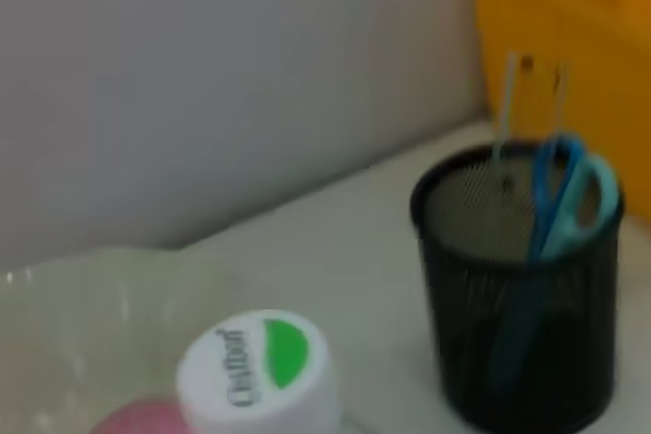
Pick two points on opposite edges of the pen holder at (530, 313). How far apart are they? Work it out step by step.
Physical size ≈ 7.5 cm
Edge pixels: (427, 287), (616, 297)
Size in the image = √((616 − 427)² + (297 − 287)²) = 189 px
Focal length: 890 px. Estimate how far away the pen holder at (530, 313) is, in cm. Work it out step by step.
Depth = focal length × physical size / size in the image = 890 × 7.5 / 189 = 35.3 cm
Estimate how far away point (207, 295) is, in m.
0.425
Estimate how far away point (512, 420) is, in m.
0.370
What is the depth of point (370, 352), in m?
0.444
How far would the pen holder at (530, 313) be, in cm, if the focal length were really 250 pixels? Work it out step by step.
Depth = focal length × physical size / size in the image = 250 × 7.5 / 189 = 9.9 cm
